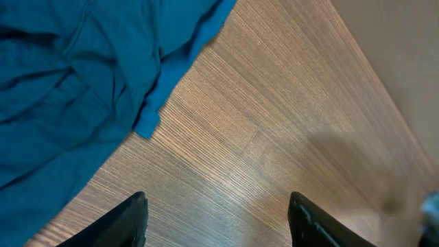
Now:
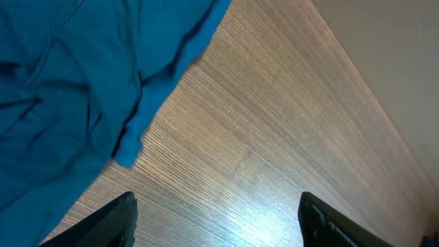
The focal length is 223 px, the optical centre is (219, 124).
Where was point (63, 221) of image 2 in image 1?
[89, 184]
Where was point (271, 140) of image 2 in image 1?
[279, 123]
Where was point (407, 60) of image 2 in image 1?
[416, 48]
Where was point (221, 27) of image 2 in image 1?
[234, 11]
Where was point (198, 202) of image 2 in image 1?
[210, 176]
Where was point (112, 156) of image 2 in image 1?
[132, 128]
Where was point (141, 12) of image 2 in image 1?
out of view
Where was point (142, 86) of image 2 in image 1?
[161, 63]
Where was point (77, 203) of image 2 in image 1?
[101, 169]
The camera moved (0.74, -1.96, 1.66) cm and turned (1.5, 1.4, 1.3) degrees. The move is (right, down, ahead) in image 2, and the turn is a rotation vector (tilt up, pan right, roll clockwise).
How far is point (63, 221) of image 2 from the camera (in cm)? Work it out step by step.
Same point in image 1: (89, 184)
Lens distortion: small
Corrected for the turn = (89, 184) rotated by (-1.5, -1.4, -1.3) degrees = (82, 194)
Shift in y = 194 - 221 = -27 px
Pixels from centre = 194 - 124 = 70 px
Depth = (focal length · move down - pixels from centre · move ahead) / shift = (223 · (-1.96) - 70 · 1.66) / (-27) = (-437.08 - 116.2) / (-27) = -553.28 / (-27) = 20.5 cm
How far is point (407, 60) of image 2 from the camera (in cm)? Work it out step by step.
Same point in image 1: (416, 48)
Lens distortion: small
Corrected for the turn = (416, 48) rotated by (-1.5, -1.4, -1.3) degrees = (403, 52)
Shift in y = 52 - 60 = -8 px, too small to triangulate
Depth by eye ≈ 37.3 cm
